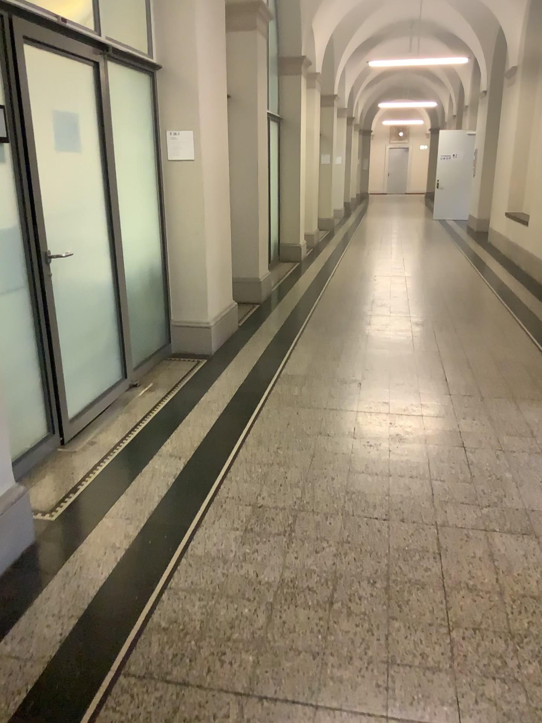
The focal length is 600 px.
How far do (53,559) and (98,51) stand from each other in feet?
9.33

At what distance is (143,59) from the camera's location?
4.23 meters

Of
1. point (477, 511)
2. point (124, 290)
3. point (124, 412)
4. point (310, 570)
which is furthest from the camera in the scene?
point (124, 290)

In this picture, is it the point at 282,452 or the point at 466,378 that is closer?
the point at 282,452

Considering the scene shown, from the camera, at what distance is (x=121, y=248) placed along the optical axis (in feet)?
13.3

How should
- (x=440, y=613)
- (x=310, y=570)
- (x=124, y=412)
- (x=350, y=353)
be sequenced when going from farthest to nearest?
(x=350, y=353)
(x=124, y=412)
(x=310, y=570)
(x=440, y=613)

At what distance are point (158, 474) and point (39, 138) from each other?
179 centimetres

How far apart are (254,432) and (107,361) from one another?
114 centimetres

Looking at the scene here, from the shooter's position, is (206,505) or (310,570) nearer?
(310,570)

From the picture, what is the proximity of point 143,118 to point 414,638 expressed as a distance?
3.98 metres

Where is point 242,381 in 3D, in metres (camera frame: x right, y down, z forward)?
(-0.20, 0.20, 4.34)

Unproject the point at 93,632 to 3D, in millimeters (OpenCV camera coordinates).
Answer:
(-590, 931, 2008)

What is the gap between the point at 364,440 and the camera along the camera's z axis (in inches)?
134

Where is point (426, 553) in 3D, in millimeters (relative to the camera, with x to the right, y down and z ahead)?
(625, 799, 2404)

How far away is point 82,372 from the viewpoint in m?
3.56

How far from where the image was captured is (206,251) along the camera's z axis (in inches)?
187

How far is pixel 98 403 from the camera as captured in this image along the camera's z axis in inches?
149

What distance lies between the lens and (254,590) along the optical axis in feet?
7.23

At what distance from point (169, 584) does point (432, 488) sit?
4.39 ft

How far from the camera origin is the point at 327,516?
8.75 feet

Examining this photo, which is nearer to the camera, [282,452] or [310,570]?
[310,570]

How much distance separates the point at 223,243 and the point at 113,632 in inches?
138

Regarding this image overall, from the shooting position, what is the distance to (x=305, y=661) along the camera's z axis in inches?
74.4
